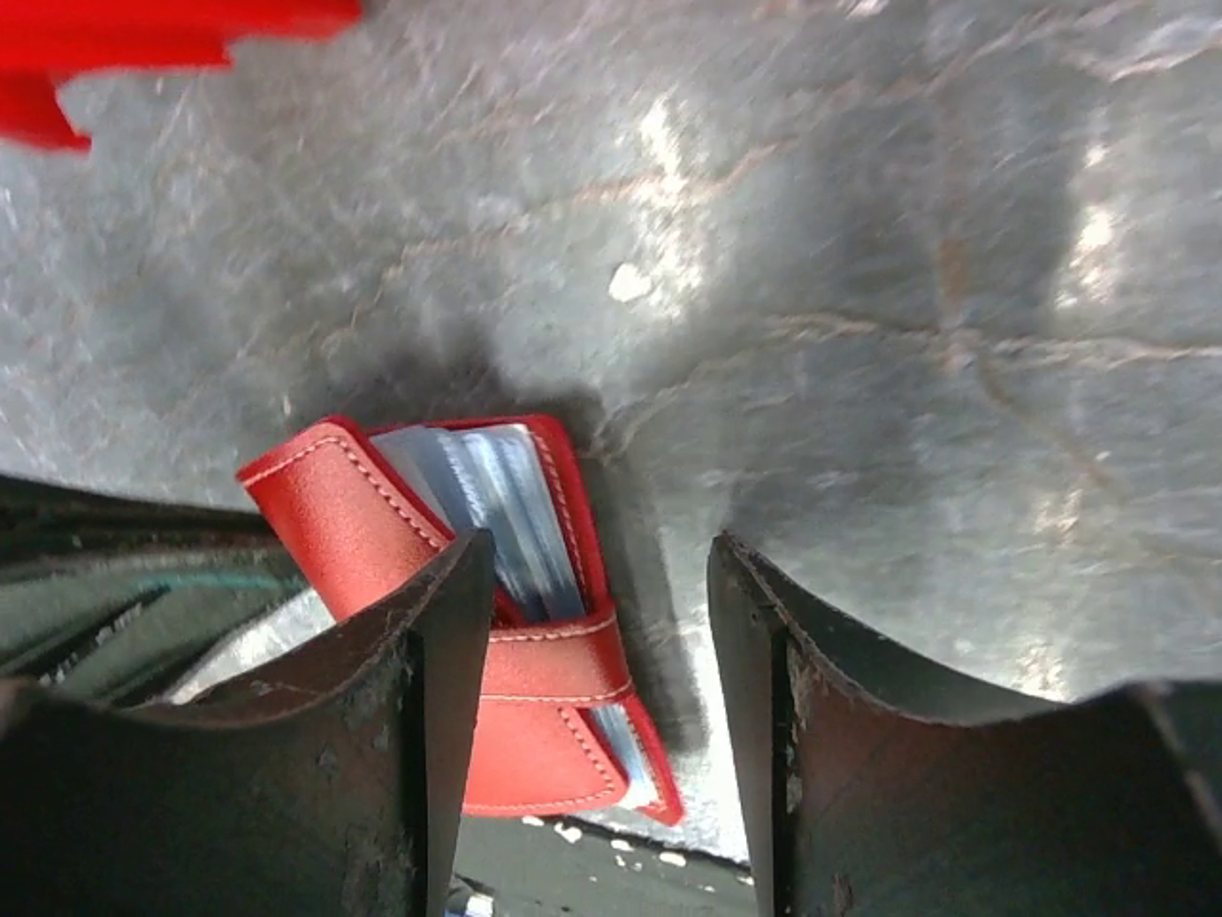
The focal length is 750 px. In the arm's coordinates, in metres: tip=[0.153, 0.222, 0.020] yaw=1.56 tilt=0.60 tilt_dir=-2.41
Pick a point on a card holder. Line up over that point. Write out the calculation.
Card holder: pixel (354, 526)
Where the gripper would land: (622, 519)
Gap right in the image ≈ -0.044 m
Gap up in the image ≈ 0.005 m
Image right, in the arm's axes = (cos(yaw), sin(yaw)) = (cos(1.56), sin(1.56)) = (0.011, 1.000)
Image up, in the arm's axes = (-sin(yaw), cos(yaw)) = (-1.000, 0.011)
Move = gap right × image right + gap up × image up = -0.044 × (0.011, 1.000) + 0.005 × (-1.000, 0.011) = (-0.005, -0.044) m
Target = tip + move = (0.153, 0.222) + (-0.005, -0.044) = (0.148, 0.178) m
Distance to move = √((-0.005)² + (-0.044)²) = 0.044 m
Already lined up (within 0.02 m)? 0.044 ≥ 0.02, so no
